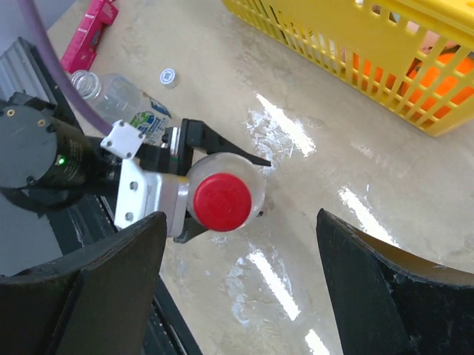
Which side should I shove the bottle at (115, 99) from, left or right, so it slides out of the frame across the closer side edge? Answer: right
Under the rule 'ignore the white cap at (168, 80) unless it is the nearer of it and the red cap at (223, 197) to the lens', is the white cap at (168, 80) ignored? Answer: yes
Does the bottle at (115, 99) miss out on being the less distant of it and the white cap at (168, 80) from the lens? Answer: no
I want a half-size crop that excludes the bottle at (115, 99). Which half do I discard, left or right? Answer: left
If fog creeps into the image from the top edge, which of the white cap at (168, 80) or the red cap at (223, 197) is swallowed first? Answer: the white cap
